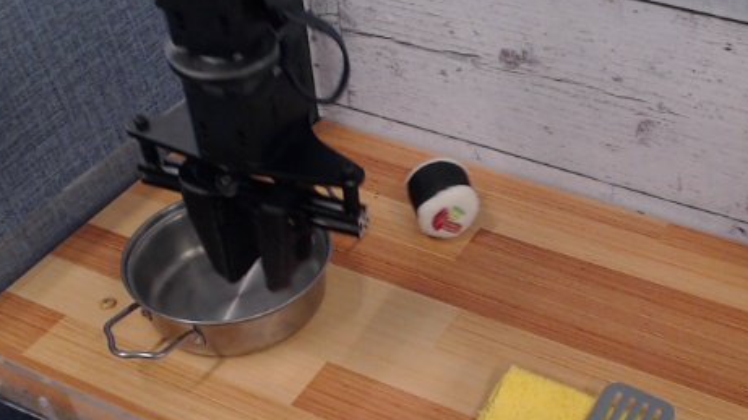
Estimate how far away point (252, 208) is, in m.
0.402
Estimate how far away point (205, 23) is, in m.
0.337
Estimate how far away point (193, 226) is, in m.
0.407
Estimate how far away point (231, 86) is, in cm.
35.2
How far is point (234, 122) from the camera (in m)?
0.364
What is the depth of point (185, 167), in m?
0.408
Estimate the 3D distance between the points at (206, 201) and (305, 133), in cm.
4.8
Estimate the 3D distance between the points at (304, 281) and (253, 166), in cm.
5.7
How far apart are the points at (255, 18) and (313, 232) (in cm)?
9.0
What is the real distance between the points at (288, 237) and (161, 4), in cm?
9.7
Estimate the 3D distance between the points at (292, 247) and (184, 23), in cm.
9.5
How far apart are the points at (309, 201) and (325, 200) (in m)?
0.007
